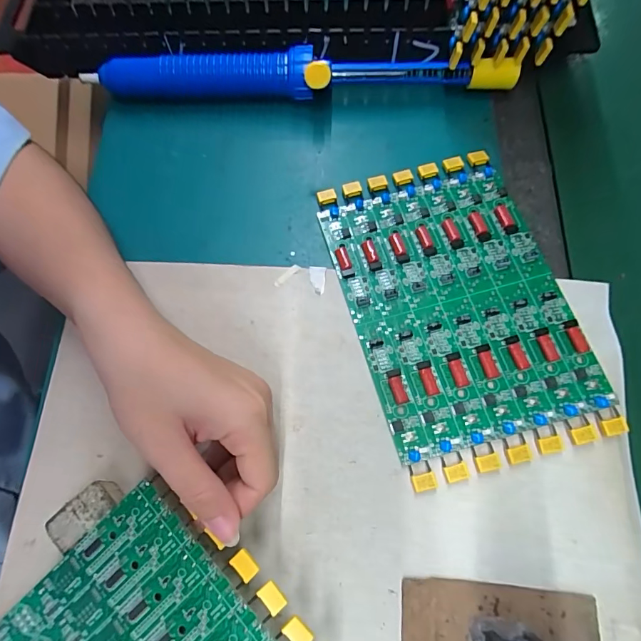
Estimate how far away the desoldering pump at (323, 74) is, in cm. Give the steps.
Endpoints: (95, 74), (520, 74)
Real size ≈ 31.3 cm
Size in the image = 520 - 95 = 425 px
Focal length ≈ 410 px
Depth = focal length * real size / size in the image = 410 * 31.3 / 425 = 30.2 cm
